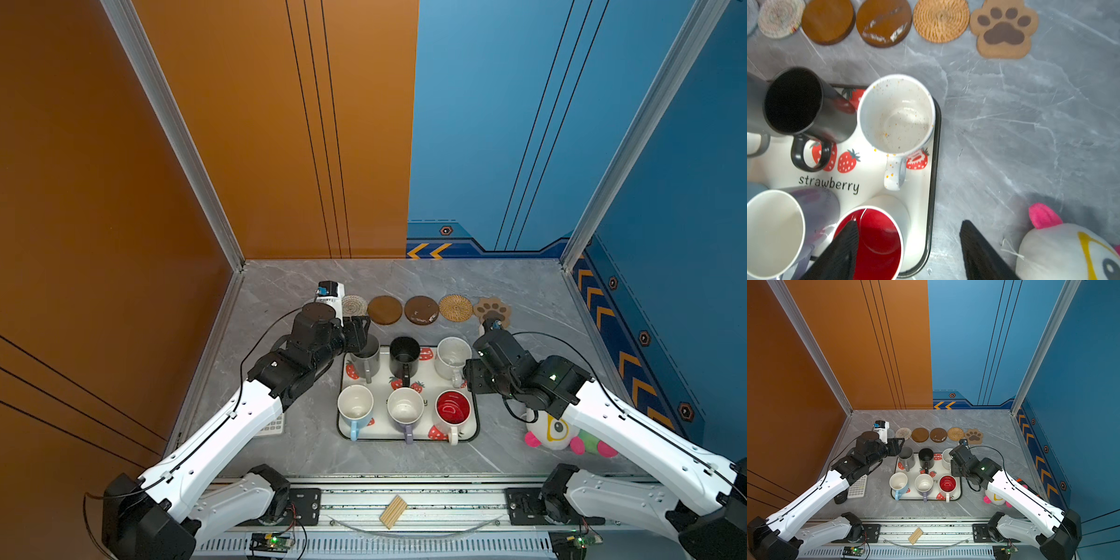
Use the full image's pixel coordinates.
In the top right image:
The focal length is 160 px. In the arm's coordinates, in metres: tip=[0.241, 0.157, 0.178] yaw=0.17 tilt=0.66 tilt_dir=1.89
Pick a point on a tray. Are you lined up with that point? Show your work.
Tray: at (921, 186)
Where the gripper would land, going straight down: (921, 191)
Gap right in the picture ≈ -0.001 m
Gap up in the picture ≈ 0.006 m
Picture right, in the arm's axes = (cos(yaw), sin(yaw)) = (cos(0.17), sin(0.17)) = (0.986, 0.169)
Picture up, in the arm's axes = (-sin(yaw), cos(yaw)) = (-0.169, 0.986)
Move = gap right * picture right + gap up * picture up = -0.001 * (0.986, 0.169) + 0.006 * (-0.169, 0.986) = (-0.002, 0.006) m
New position = tip + move = (0.241, 0.157) + (-0.002, 0.006) = (0.239, 0.163) m
Length of the move = sqrt((-0.002)^2 + 0.006^2) = 0.006 m
Lined up (within 0.02 m)? 0.006 < 0.02, so yes
